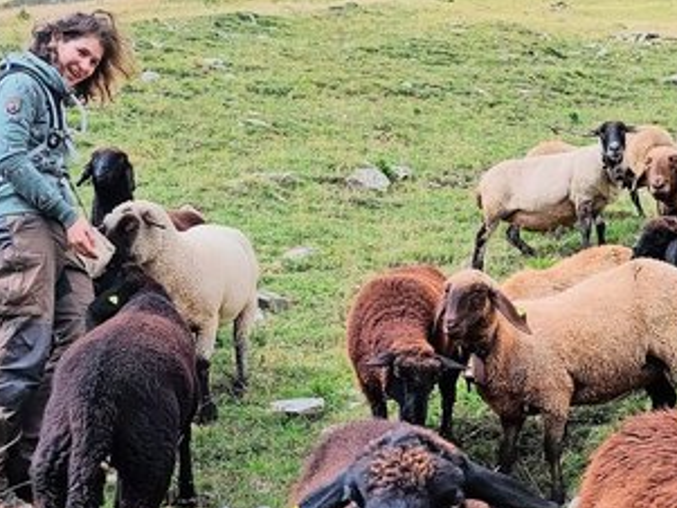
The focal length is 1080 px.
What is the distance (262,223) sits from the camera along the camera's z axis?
1459 cm

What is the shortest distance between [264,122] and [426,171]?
12.5 ft

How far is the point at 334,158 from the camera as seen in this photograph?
1831 cm

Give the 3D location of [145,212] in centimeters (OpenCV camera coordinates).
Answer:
(-157, -34, 890)

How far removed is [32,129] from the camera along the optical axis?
6.74 meters

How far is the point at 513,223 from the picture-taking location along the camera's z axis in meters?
14.6

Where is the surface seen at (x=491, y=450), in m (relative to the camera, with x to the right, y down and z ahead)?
(1.20, 1.54, 8.42)

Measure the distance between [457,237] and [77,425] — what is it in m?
9.29

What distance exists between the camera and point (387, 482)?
386cm

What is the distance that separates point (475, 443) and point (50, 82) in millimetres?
4220

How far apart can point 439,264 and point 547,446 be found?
221 inches

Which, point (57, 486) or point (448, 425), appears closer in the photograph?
point (57, 486)

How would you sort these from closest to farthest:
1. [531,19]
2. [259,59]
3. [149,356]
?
[149,356]
[259,59]
[531,19]

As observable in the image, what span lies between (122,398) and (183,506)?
166 cm

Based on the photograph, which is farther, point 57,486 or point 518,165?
point 518,165

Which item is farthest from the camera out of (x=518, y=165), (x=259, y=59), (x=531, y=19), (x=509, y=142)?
(x=531, y=19)

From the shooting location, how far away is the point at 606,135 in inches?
544

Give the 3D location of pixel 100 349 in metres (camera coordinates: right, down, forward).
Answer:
(-1.37, 0.55, 6.32)

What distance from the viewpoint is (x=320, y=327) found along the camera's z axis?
11.1 meters

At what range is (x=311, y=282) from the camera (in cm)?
1237

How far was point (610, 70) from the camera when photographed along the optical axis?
28364 mm

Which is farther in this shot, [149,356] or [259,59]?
[259,59]

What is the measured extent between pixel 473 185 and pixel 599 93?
9349 millimetres
